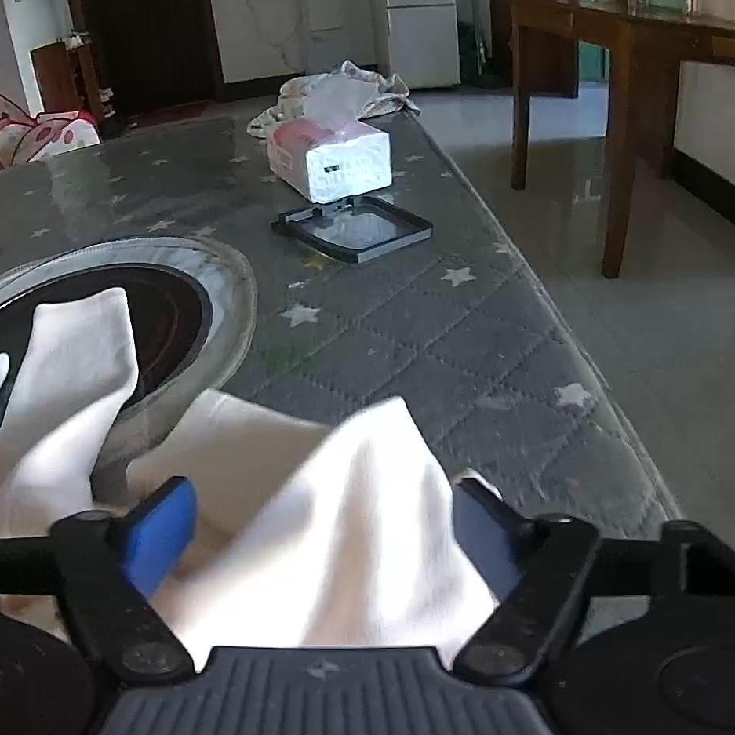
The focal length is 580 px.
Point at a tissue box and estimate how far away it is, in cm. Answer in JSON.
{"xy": [325, 163], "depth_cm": 49.8}
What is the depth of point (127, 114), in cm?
402.4
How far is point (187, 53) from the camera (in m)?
3.85
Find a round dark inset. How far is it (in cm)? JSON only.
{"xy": [168, 304], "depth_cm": 41.9}
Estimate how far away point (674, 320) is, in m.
1.39
